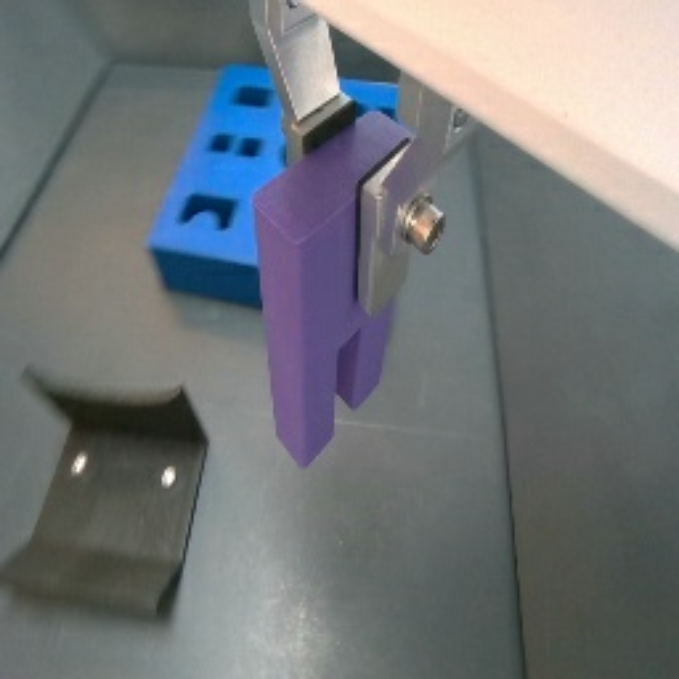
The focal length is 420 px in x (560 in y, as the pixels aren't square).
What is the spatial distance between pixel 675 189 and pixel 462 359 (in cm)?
33.3

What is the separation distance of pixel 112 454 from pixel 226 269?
0.152 m

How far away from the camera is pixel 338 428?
0.357m

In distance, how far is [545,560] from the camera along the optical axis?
11.33 inches

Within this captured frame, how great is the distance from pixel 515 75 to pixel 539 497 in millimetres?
294

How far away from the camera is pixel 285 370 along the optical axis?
15.3 centimetres

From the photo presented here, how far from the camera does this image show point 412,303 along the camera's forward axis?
41.1cm

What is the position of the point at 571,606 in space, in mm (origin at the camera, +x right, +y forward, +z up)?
(156, 266, -130)

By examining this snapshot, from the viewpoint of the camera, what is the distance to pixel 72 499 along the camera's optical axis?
0.325m

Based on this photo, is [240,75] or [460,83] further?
[240,75]

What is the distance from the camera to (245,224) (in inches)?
15.32

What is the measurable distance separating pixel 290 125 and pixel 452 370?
0.947 ft

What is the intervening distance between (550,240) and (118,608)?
0.420 metres

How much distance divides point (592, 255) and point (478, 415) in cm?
13.4

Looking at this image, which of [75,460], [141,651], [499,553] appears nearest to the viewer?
[141,651]

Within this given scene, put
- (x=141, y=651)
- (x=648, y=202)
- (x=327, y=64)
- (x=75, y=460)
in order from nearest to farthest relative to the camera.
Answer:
1. (x=648, y=202)
2. (x=327, y=64)
3. (x=141, y=651)
4. (x=75, y=460)

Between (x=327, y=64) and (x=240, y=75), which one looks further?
(x=240, y=75)

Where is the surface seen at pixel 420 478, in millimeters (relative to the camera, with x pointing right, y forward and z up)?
(72, 338, -85)

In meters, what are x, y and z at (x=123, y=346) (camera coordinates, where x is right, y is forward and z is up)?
(-0.199, 0.393, -0.005)

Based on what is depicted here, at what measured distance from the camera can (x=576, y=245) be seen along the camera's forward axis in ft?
1.144

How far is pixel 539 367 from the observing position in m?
0.340

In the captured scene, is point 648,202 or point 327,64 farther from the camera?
point 327,64

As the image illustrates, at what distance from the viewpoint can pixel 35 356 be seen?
38.9 cm
